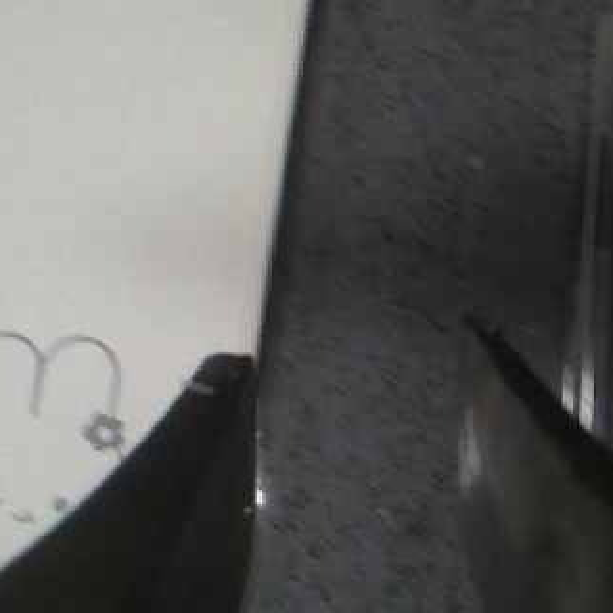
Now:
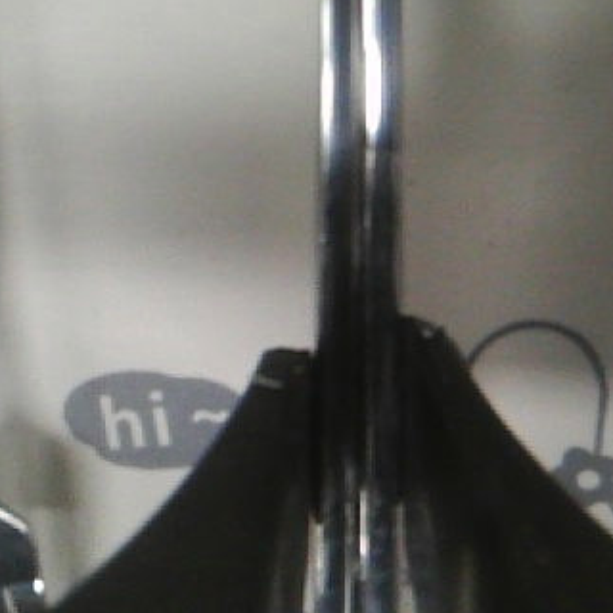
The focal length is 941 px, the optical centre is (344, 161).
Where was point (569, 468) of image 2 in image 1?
[95, 426]
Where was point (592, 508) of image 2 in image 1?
[104, 451]
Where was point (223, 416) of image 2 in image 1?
out of view
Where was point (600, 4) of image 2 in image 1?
[121, 173]
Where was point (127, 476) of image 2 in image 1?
out of view
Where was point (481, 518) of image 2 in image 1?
on the gripper
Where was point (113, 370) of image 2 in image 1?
out of view
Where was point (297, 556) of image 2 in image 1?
on the gripper
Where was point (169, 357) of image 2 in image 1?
out of view
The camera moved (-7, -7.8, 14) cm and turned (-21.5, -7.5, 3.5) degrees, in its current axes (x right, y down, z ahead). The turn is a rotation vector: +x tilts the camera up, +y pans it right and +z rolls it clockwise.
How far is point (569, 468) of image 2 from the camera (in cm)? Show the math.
In image 1: (95, 426)
Lens distortion: small
Without the rotation = (95, 426) rotated by (21.5, 7.5, -3.5) degrees = (236, 74)
Shift in y = 74 − 468 = -394 px
Pixels from centre = 74 − 161 = -87 px
Depth = (focal length × move down − pixels from centre × move ahead) / shift = (941 × (-7.8) − (-87) × 14) / (-394) = (-7339.8 − (-1218)) / (-394) = -6121.8 / (-394) = 15.5 cm
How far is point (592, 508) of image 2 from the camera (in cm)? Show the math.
In image 1: (104, 451)
Lens distortion: small
Without the rotation = (104, 451) rotated by (21.5, 7.5, -3.5) degrees = (247, 96)
Shift in y = 96 − 508 = -412 px
Pixels from centre = 96 − 161 = -65 px
Depth = (focal length × move down − pixels from centre × move ahead) / shift = (941 × (-7.8) − (-65) × 14) / (-412) = (-7339.8 − (-910)) / (-412) = -6429.8 / (-412) = 15.6 cm
